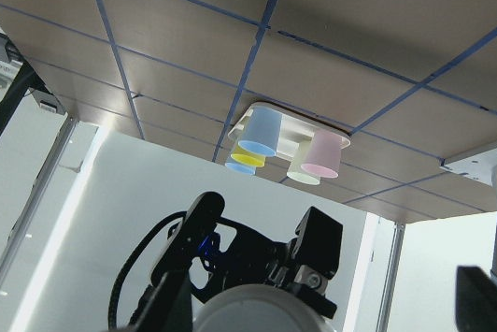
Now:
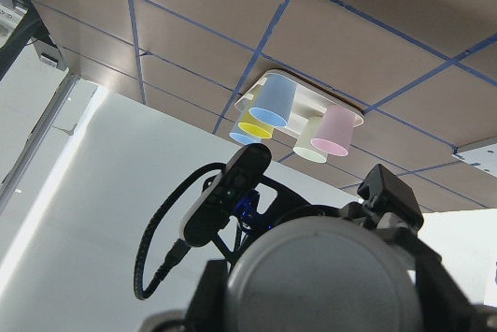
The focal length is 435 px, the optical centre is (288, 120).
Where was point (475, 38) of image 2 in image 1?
[436, 64]
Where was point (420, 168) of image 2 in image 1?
[414, 180]
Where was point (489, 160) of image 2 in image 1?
[475, 169]
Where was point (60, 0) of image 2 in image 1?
[50, 55]
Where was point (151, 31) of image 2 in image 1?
[139, 76]
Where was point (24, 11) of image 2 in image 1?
[20, 64]
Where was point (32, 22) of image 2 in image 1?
[28, 75]
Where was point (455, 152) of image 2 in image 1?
[442, 164]
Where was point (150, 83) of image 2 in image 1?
[146, 121]
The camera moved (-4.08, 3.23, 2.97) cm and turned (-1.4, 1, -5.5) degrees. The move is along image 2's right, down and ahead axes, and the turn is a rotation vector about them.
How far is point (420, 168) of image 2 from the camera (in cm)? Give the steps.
In image 1: (414, 180)
Lens distortion: small
With the camera's turn undone = (414, 180) rotated by (1.4, -1, 5.5) degrees = (400, 180)
Shift in x = 400 - 420 = -20 px
Pixels from centre = 400 - 288 = 112 px
Depth = (focal length × move right - pixels from centre × move ahead) / shift = (435 × (-4.08) - 112 × 2.97) / (-20) = (-1774.8 - 332.64) / (-20) = -2107.44 / (-20) = 105.4 cm
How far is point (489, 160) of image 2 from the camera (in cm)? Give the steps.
In image 1: (475, 169)
Lens distortion: small
With the camera's turn undone = (475, 169) rotated by (1.4, -1, 5.5) degrees = (461, 175)
Shift in x = 461 - 489 = -28 px
Pixels from centre = 461 - 288 = 173 px
Depth = (focal length × move right - pixels from centre × move ahead) / shift = (435 × (-4.08) - 173 × 2.97) / (-28) = (-1774.8 - 513.81) / (-28) = -2288.61 / (-28) = 81.7 cm
